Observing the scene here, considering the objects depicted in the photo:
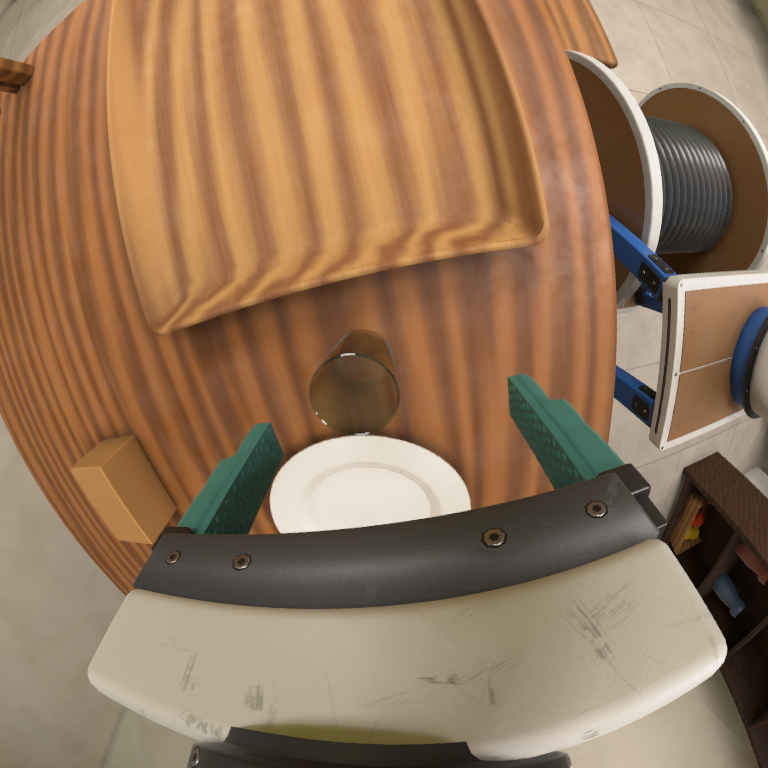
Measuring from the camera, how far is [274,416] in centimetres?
39.4

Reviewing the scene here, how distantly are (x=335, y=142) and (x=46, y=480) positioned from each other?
3.040ft

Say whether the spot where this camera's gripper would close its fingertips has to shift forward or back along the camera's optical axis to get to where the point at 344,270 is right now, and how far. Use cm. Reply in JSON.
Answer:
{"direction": "forward", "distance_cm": 12.9}

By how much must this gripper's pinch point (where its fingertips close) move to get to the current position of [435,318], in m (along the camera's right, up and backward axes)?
(0.051, 0.085, -0.192)

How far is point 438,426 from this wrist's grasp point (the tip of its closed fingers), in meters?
0.252

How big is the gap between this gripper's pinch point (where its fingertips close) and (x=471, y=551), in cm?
10.1

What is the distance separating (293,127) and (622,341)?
1.387m

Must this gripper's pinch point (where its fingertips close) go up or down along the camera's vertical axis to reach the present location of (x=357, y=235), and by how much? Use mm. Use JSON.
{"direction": "up", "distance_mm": 159}

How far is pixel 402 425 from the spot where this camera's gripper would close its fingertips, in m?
0.245

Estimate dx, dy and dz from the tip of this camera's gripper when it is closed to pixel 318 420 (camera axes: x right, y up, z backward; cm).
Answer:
(-8.0, -2.7, -24.2)

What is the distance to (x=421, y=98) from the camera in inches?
9.66

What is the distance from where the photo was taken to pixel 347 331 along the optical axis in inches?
13.83

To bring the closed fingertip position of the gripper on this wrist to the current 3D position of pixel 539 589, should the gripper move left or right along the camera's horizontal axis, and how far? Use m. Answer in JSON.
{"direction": "right", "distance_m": 0.021}

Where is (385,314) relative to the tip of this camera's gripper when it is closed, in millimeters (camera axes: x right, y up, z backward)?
(-1, 88, -192)

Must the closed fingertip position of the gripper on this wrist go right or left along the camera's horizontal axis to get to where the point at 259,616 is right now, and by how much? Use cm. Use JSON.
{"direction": "left", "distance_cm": 2.4}

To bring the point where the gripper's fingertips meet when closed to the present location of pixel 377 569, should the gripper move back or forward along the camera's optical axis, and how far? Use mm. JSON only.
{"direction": "back", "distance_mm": 99}

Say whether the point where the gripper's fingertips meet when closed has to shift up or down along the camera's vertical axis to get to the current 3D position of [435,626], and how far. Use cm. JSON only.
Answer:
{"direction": "down", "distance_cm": 1.9}

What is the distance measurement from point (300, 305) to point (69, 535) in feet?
10.000

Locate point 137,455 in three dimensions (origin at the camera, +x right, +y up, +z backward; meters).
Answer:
(-0.377, -0.109, -0.410)

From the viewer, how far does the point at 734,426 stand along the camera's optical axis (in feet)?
4.250
